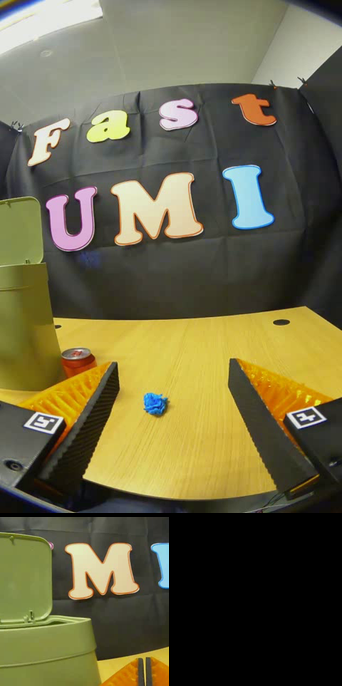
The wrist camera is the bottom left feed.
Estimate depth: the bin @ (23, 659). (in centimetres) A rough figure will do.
About 17 cm.

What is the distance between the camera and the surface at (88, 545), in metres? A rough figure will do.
About 0.80 m.

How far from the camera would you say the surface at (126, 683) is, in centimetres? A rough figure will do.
About 11 cm.

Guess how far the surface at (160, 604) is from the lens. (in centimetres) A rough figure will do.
About 80 cm.

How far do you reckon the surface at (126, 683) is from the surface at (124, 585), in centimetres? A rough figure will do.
About 72 cm.

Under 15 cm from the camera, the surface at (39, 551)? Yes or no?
No.

